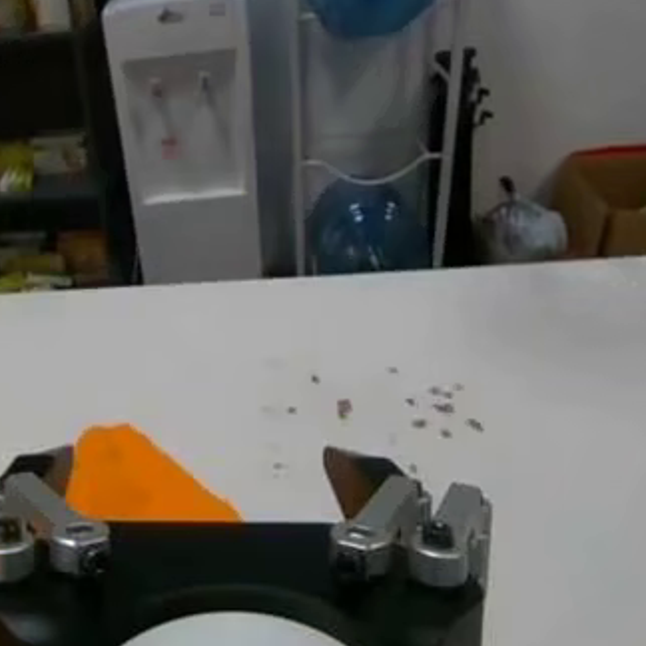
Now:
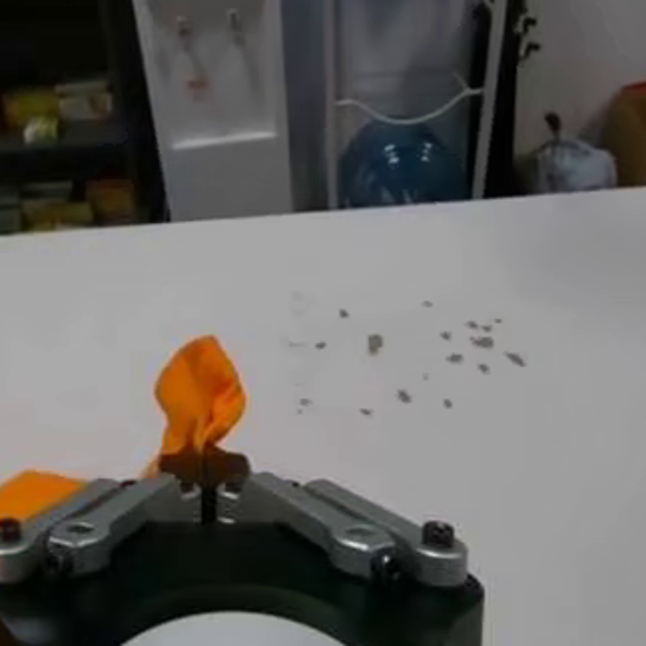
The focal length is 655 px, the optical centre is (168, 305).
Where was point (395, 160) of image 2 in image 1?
[360, 218]
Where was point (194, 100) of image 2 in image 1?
[166, 158]
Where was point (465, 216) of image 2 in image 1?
[428, 286]
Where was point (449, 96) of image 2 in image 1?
[410, 159]
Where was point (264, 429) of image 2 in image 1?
[238, 493]
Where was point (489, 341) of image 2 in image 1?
[450, 407]
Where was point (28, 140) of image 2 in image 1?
[3, 191]
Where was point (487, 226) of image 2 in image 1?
[448, 296]
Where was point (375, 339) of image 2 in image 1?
[344, 405]
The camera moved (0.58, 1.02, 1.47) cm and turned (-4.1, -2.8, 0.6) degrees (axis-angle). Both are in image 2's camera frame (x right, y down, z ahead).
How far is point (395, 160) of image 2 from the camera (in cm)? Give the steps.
Match in image 1: (360, 218)
Lens distortion: small
Corrected for the turn = (360, 218) rotated by (4.1, 2.8, -0.6) degrees = (397, 166)
Parallax in y = 166 - 160 = 6 px, too small to triangulate
Depth ≈ 154.6 cm
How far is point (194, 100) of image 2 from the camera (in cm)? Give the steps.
Match in image 1: (166, 158)
Lens distortion: small
Corrected for the turn = (166, 158) rotated by (4.1, 2.8, -0.6) degrees = (196, 108)
Parallax in y = 108 - 100 = 8 px, too small to triangulate
Depth ≈ 145.6 cm
